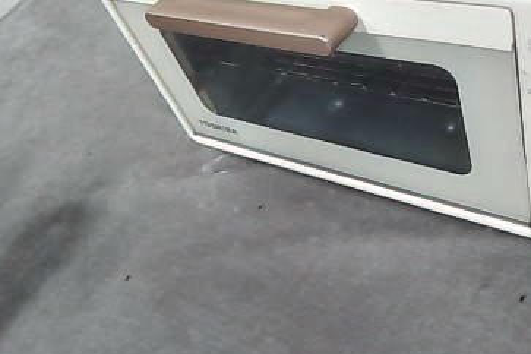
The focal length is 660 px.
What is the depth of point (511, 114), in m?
0.333
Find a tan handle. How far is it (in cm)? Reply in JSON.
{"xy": [306, 29], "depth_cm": 33.4}
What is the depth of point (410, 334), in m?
0.428
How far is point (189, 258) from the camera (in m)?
0.530
